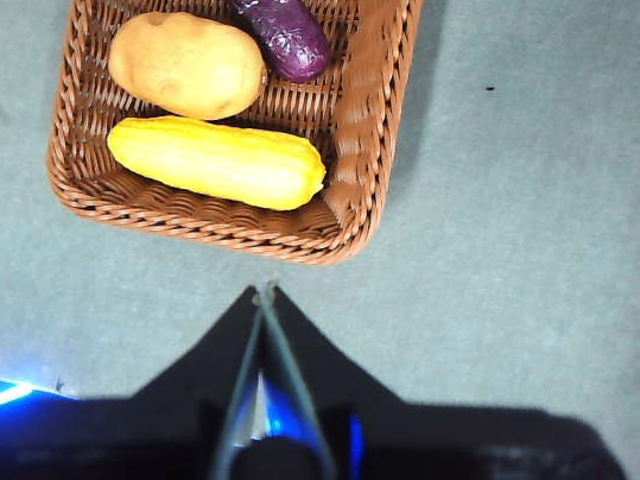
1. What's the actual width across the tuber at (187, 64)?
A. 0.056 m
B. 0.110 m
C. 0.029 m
A
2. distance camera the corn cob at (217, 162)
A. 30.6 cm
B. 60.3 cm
A
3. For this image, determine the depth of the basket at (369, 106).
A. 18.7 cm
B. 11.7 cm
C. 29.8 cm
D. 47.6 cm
C
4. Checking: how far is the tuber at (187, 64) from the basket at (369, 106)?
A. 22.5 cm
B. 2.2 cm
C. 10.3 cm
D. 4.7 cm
C
